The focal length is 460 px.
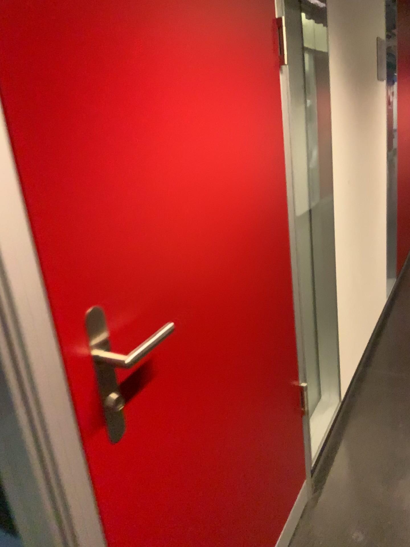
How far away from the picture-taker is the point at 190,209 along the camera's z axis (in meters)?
0.92

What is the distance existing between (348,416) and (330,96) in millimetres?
1441

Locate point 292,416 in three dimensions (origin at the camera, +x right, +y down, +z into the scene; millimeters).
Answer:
(301, 508, 1555)

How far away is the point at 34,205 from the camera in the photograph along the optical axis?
0.58m

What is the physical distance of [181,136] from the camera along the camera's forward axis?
87 centimetres

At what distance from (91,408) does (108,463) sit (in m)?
0.11

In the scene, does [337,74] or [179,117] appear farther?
[337,74]

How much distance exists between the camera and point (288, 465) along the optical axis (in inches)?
60.5

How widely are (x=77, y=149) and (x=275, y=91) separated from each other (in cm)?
82

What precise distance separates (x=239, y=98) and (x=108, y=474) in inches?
33.3

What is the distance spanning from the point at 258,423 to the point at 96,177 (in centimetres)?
89

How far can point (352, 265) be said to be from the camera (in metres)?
2.39

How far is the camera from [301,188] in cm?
183

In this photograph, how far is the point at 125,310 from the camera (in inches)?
29.7

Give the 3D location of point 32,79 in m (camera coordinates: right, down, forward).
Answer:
(-0.22, -0.24, 0.57)

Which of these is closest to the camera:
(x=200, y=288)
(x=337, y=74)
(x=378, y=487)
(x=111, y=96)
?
(x=111, y=96)

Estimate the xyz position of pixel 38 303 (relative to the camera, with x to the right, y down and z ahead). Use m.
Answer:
(-0.22, 0.05, 0.60)

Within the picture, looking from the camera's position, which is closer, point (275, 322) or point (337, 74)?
point (275, 322)

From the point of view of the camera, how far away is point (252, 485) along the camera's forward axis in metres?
1.27

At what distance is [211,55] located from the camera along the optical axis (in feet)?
3.15

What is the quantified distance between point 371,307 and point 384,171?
833 millimetres

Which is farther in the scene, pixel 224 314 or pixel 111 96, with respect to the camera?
pixel 224 314

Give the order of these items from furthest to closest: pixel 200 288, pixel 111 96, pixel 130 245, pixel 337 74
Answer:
1. pixel 337 74
2. pixel 200 288
3. pixel 130 245
4. pixel 111 96
